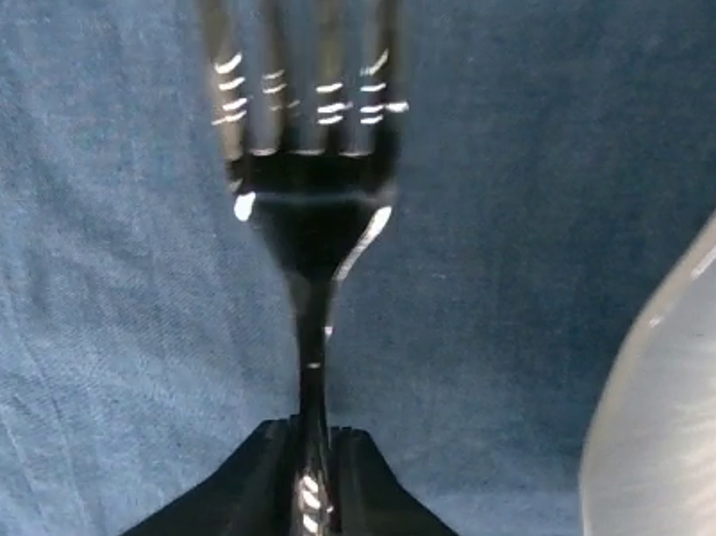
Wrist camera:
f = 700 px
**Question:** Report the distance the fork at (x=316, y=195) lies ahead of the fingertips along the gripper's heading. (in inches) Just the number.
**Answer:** 0.7

